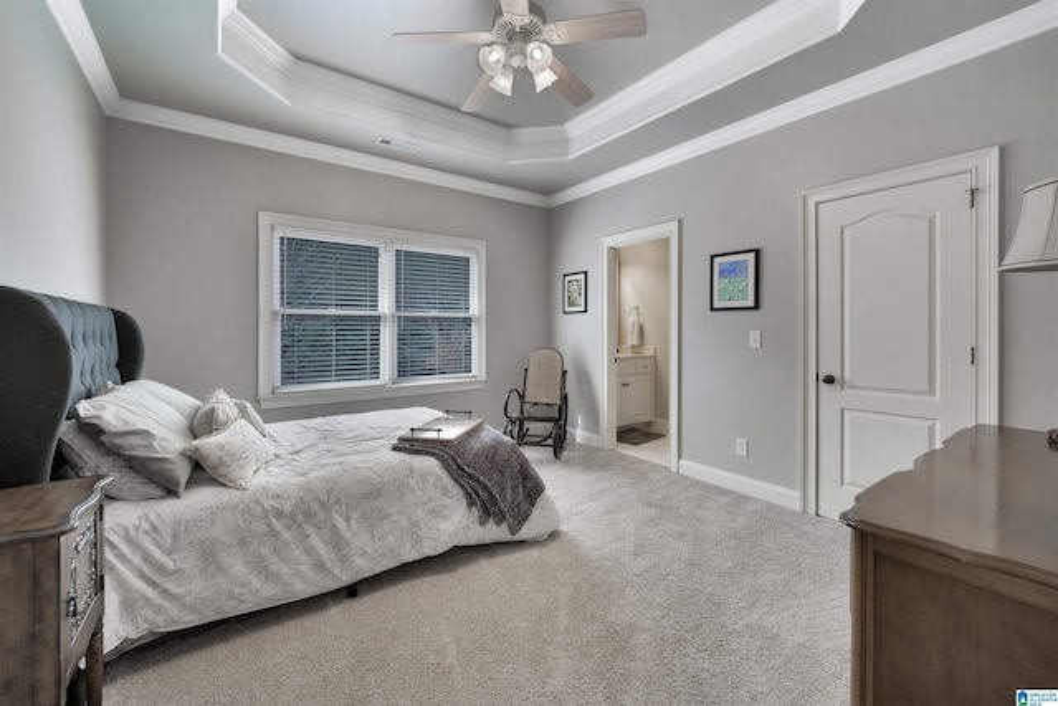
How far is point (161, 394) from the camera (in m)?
2.207
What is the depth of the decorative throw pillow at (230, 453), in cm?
191.0
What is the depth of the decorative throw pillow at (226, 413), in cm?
212.3
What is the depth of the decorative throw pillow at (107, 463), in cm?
163.6
